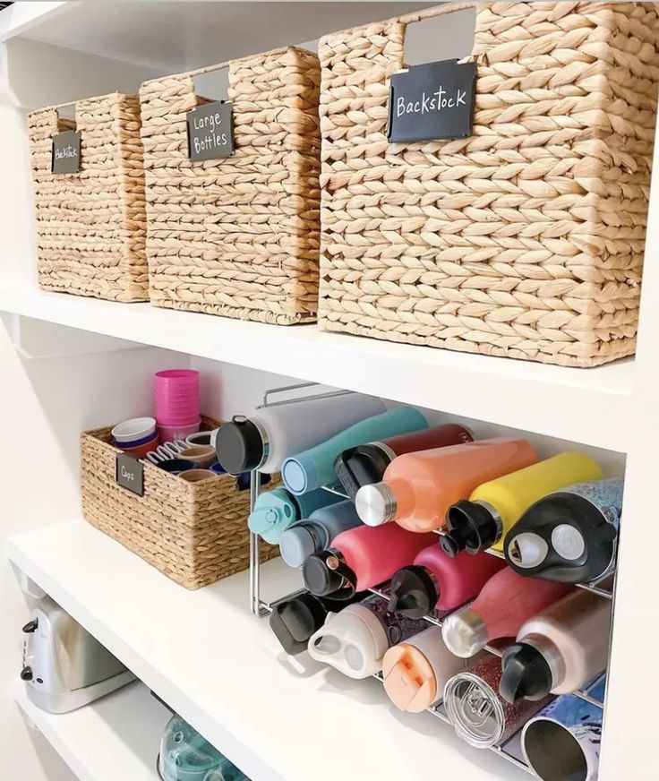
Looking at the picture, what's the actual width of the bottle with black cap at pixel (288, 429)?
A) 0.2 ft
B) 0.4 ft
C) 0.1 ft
A)
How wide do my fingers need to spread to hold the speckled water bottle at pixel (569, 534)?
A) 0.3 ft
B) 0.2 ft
A)
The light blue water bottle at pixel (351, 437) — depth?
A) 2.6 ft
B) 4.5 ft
B)
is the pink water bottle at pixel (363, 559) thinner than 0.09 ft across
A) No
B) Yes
A)
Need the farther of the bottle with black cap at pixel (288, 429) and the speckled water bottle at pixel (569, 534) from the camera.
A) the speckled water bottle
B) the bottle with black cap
B)
